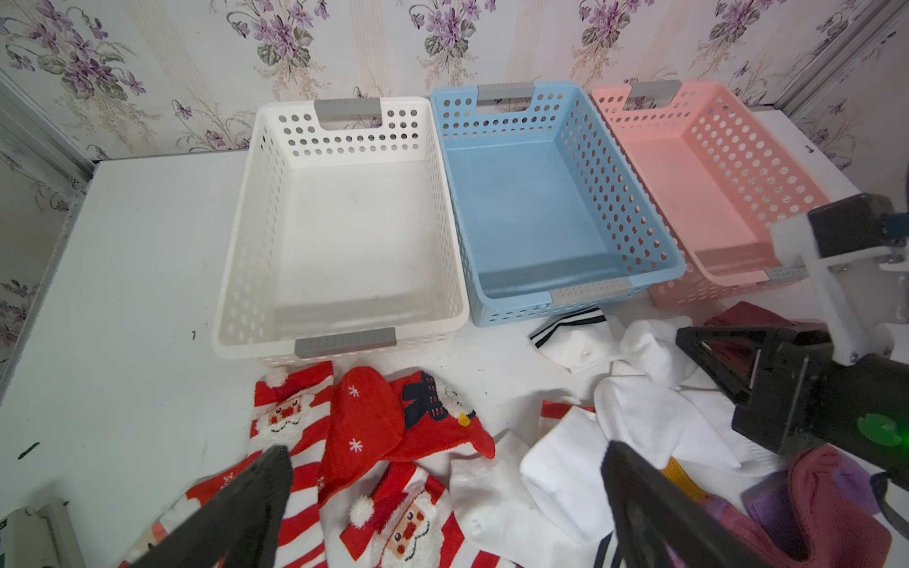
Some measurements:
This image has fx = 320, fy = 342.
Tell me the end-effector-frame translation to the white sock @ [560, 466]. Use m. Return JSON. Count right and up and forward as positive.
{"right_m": 0.093, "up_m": -0.161, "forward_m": 0.109}
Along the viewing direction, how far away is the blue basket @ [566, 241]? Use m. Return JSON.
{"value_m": 0.415}
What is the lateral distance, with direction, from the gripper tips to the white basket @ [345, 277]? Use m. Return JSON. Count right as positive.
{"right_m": -0.120}
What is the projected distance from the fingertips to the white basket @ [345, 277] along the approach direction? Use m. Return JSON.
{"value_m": 0.272}
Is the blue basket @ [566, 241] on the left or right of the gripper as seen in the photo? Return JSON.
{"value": "right"}
